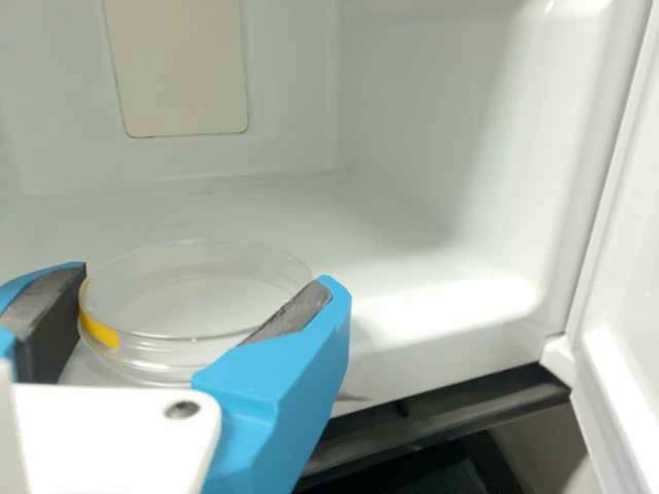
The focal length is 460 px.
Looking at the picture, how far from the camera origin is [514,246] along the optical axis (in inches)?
8.88

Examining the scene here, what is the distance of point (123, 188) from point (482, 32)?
304 millimetres

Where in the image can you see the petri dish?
(196, 309)

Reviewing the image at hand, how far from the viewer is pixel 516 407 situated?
0.707 feet

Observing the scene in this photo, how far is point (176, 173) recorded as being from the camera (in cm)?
40.5

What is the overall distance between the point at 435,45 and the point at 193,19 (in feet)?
0.645

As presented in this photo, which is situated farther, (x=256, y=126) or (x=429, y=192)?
(x=256, y=126)

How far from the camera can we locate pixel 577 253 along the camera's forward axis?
0.676 ft

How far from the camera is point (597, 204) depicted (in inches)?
7.75

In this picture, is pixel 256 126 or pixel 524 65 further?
pixel 256 126

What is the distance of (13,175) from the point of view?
36.5cm

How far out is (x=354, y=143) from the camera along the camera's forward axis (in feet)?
1.317

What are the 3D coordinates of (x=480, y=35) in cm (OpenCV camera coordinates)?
(7.6, -10.6, 23.5)

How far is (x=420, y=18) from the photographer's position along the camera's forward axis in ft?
0.941

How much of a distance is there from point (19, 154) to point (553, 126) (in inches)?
14.74

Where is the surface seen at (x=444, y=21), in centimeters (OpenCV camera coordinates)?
(6.5, -12.8, 26.4)

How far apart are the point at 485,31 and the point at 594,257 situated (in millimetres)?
121

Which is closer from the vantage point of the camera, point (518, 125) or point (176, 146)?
point (518, 125)
